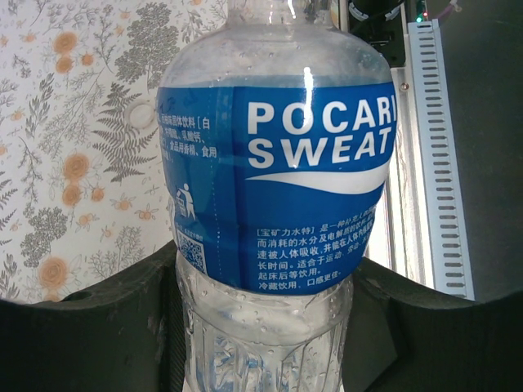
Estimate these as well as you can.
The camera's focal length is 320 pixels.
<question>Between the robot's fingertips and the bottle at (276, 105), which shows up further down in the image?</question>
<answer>The robot's fingertips.</answer>
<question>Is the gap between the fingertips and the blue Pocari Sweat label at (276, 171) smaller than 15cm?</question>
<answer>Yes.</answer>
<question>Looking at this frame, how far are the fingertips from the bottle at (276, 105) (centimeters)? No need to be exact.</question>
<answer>10cm.</answer>
